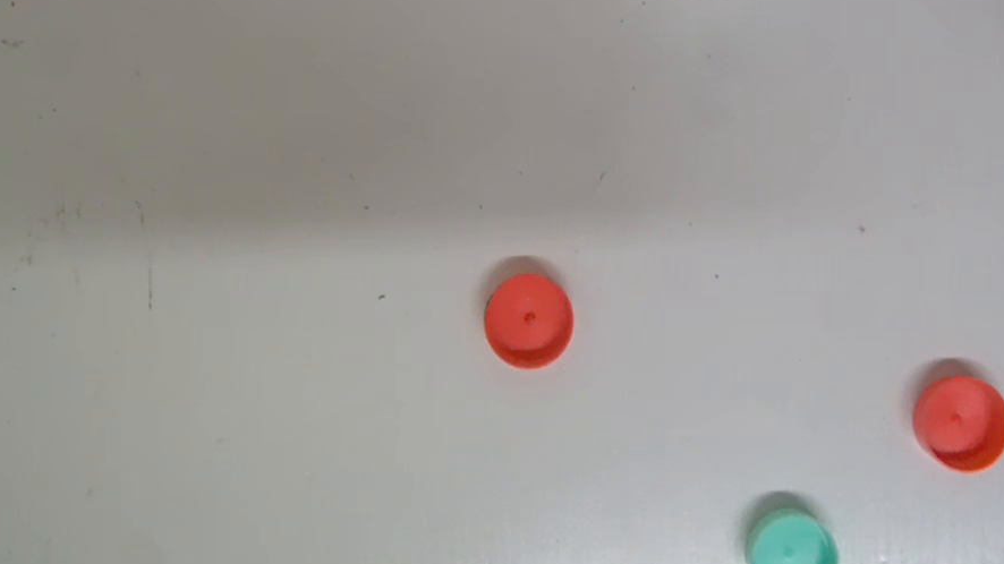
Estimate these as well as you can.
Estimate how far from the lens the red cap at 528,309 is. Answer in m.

0.227 metres

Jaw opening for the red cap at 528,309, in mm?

26 millimetres

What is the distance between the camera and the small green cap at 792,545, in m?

0.229 metres

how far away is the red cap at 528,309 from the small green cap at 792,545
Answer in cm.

10.4 centimetres

